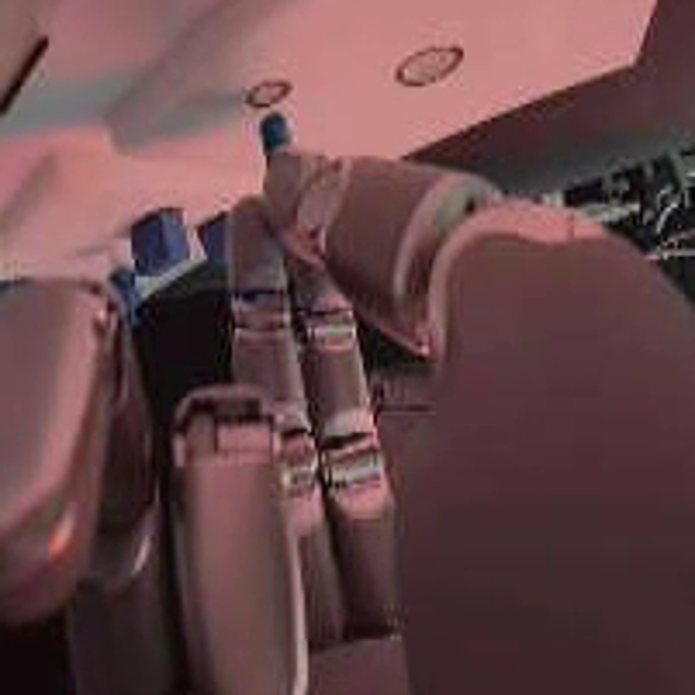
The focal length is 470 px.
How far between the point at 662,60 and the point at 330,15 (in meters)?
0.202

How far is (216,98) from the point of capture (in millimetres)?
119

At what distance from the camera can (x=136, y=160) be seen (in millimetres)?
136

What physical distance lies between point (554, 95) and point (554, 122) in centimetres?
5.7

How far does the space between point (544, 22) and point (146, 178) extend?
141mm

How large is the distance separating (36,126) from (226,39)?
5.4cm

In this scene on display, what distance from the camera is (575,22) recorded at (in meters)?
0.138

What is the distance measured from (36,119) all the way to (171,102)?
0.116ft

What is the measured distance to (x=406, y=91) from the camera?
0.515 feet

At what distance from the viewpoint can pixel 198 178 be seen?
0.167 metres

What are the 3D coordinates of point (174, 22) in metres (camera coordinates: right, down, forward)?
(-0.040, -0.057, 0.092)

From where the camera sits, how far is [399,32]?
4.61 inches

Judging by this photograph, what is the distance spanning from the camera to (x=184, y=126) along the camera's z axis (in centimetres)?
12.7

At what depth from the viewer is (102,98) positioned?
0.106 m

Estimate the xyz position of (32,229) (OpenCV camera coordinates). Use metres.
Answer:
(-0.120, -0.035, 0.155)

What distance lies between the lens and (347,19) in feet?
0.341

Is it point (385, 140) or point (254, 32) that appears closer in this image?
point (254, 32)

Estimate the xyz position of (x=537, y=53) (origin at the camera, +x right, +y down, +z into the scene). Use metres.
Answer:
(0.071, -0.093, 0.158)
